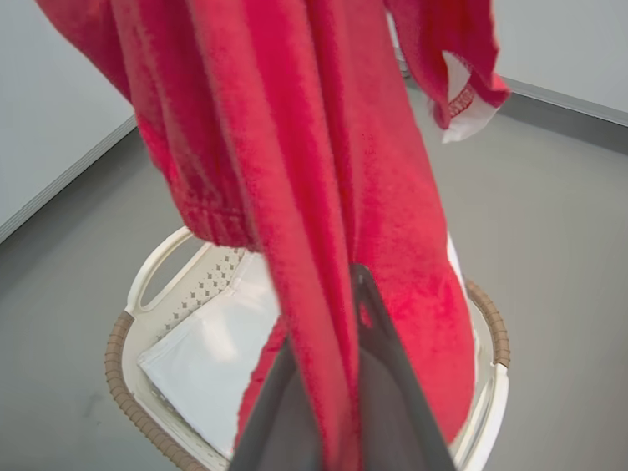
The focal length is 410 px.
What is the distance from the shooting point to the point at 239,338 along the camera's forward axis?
1.381ft

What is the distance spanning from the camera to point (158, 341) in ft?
1.31

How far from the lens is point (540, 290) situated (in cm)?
48.1

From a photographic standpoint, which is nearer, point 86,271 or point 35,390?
point 35,390

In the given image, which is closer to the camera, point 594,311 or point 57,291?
point 594,311

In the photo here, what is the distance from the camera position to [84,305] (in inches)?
20.71

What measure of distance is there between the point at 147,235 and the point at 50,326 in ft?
0.53

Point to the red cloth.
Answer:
(310, 150)

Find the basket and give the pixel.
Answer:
(126,407)

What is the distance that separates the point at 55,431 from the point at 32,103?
38.1cm

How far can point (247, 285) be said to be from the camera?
1.460 ft

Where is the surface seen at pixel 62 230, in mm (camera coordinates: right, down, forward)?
(-365, -7, 597)

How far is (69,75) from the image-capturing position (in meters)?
0.52

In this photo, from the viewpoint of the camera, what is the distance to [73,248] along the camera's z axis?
57.7 centimetres

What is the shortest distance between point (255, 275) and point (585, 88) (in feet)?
1.62

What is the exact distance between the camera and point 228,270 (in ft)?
1.45

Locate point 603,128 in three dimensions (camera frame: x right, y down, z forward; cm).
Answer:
(45.2, -16.8, 61.7)

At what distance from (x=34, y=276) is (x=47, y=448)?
231 millimetres

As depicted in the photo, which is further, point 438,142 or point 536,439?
point 438,142
